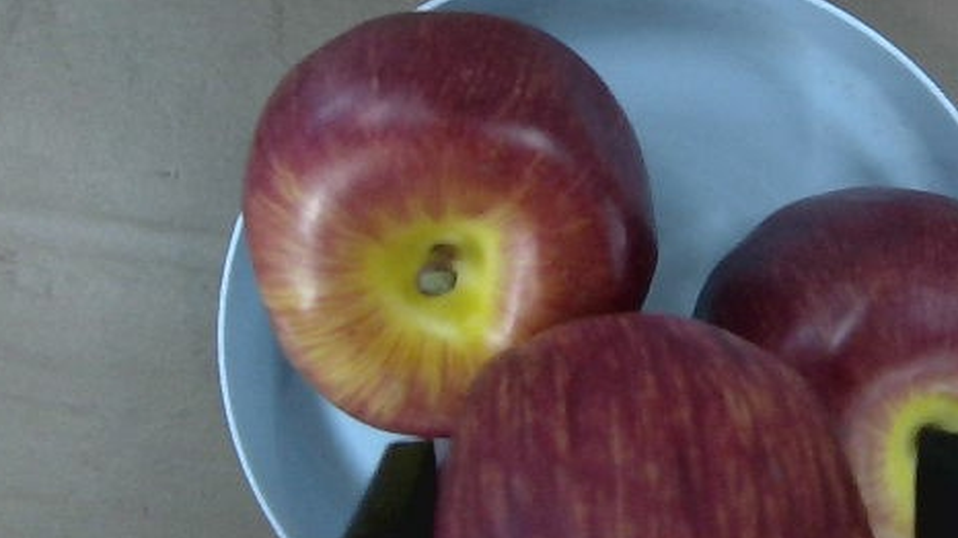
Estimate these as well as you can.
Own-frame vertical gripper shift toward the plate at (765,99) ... Up
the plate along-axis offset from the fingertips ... 0.063 meters
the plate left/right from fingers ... 0.025 meters right
